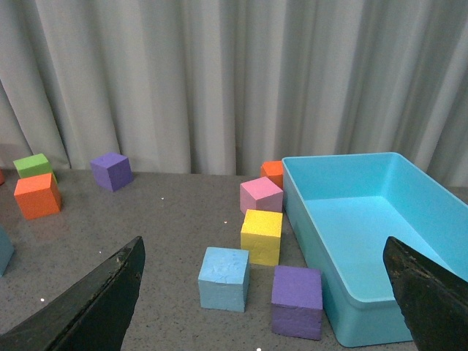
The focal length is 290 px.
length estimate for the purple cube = 0.08 meters.
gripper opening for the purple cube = 0.06 meters.
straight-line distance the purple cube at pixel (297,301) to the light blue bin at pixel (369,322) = 0.08 meters.
